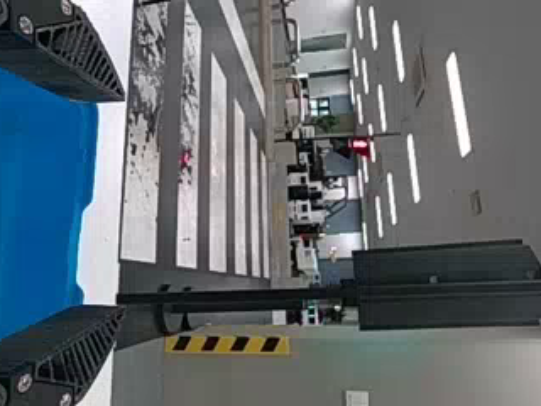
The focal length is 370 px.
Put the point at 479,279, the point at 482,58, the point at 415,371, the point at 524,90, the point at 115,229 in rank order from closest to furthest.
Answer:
the point at 115,229
the point at 479,279
the point at 415,371
the point at 524,90
the point at 482,58

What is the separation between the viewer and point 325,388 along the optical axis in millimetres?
2064

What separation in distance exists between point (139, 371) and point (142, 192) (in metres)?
0.995

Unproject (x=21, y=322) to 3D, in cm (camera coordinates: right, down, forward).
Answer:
(-22.8, 10.9, 32.5)

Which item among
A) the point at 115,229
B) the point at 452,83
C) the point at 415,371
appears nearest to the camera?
the point at 115,229

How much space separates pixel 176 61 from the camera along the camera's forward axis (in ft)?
8.927

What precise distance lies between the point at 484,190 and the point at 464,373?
6.990 feet

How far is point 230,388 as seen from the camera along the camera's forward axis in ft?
7.051

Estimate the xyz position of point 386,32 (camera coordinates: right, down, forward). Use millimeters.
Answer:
(1834, -2705, 5864)

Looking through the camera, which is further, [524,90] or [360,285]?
[524,90]

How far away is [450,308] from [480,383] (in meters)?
0.816

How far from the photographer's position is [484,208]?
11.647ft

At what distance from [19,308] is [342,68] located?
6904 mm

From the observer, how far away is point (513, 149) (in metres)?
3.086

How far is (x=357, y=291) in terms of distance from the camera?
149.8cm

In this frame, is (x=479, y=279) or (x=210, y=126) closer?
(x=479, y=279)

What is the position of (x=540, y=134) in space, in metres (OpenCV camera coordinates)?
(1.986, -0.506, 2.758)

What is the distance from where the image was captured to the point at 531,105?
2.850 m

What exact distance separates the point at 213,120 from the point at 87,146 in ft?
10.618

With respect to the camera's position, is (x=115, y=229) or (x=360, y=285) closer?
(x=115, y=229)

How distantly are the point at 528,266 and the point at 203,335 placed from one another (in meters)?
1.736

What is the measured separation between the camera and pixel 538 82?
2.759 metres

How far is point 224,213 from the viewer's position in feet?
12.053
